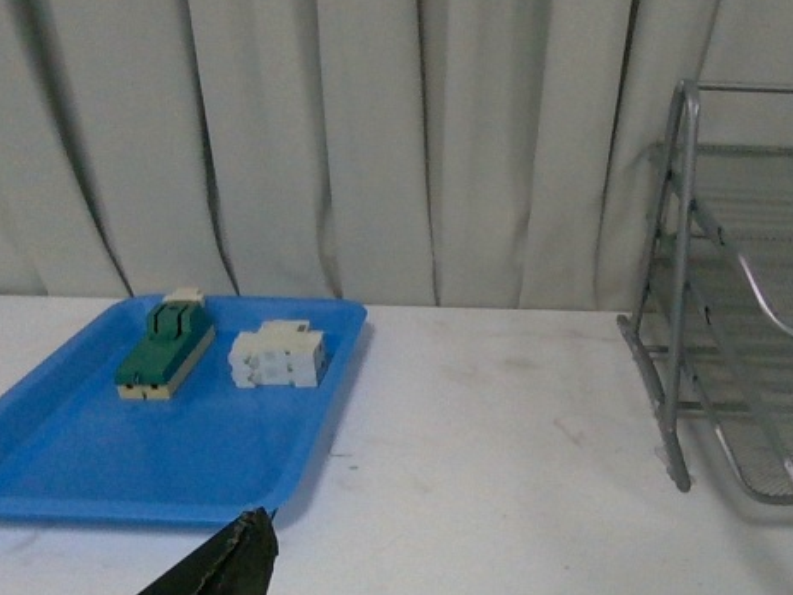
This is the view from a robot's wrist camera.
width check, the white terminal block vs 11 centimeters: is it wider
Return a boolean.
False
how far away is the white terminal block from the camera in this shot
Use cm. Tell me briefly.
About 61 centimeters from the camera.
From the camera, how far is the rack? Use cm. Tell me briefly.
Approximately 50 centimeters.
